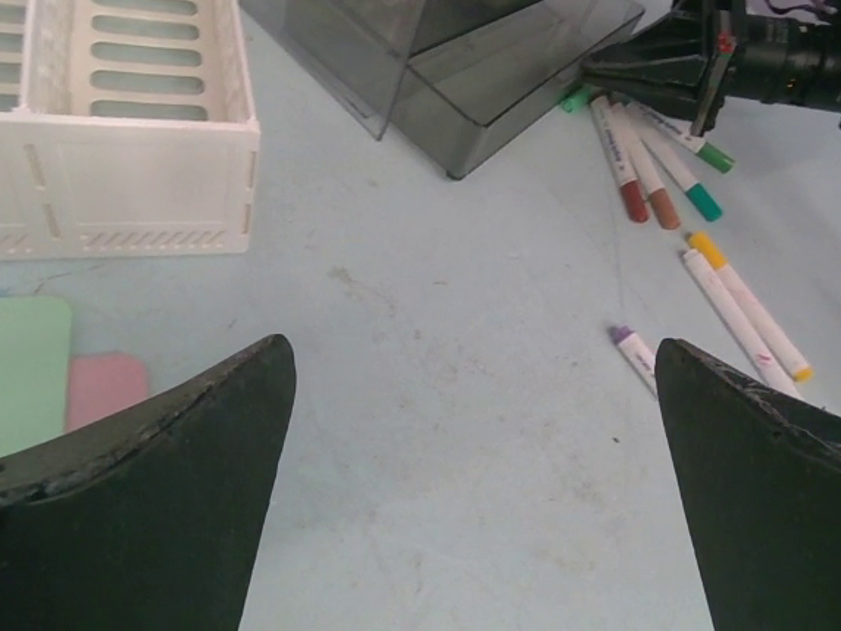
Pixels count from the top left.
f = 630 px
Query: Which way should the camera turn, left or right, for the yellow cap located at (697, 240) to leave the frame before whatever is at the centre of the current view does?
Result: Left
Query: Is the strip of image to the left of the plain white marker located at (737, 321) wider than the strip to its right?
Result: Yes
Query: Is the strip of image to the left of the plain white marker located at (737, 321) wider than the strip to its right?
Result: Yes
